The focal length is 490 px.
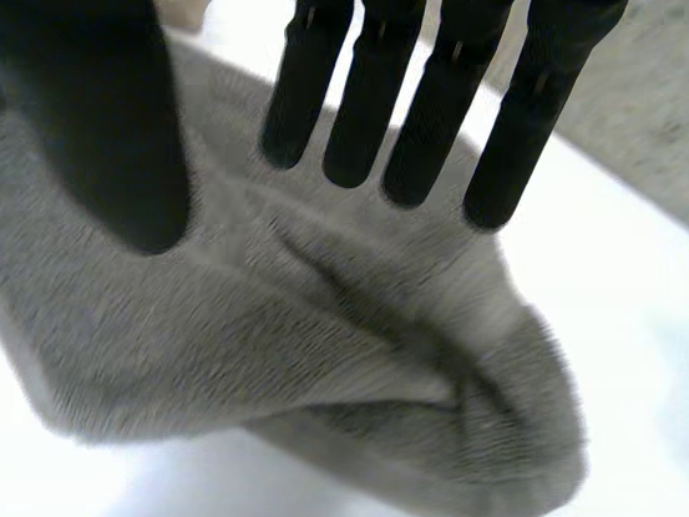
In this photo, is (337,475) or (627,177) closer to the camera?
(337,475)

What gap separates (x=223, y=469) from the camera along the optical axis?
18.6 centimetres

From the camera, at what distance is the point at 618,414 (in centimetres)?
29.8

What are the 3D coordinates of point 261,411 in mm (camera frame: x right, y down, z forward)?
(-33, 61, 195)

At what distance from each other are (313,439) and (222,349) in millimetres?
53

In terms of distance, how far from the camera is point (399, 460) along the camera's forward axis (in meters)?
0.214

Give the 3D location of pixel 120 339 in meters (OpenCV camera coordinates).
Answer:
(-0.089, 0.032, 0.191)

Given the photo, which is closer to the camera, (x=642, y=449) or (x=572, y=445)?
(x=572, y=445)

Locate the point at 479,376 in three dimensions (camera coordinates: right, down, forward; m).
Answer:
(0.058, 0.052, 0.219)

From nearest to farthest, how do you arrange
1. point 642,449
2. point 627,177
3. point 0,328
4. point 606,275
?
point 0,328 < point 642,449 < point 606,275 < point 627,177

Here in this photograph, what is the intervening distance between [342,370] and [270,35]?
408mm

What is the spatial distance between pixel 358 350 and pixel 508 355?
6.3 cm

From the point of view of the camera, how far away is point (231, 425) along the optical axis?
196 millimetres

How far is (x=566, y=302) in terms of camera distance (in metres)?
0.364

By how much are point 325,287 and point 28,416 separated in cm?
13.4

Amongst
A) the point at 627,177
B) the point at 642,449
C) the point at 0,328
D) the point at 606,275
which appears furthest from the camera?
the point at 627,177

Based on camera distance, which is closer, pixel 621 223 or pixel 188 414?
pixel 188 414

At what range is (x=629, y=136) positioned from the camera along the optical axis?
58.3 centimetres

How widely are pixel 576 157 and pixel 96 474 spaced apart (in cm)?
59.7

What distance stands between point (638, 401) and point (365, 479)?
204mm

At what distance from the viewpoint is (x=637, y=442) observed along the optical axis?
11.29 inches

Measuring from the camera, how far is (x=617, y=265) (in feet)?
1.438

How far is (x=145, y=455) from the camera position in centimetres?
17.8
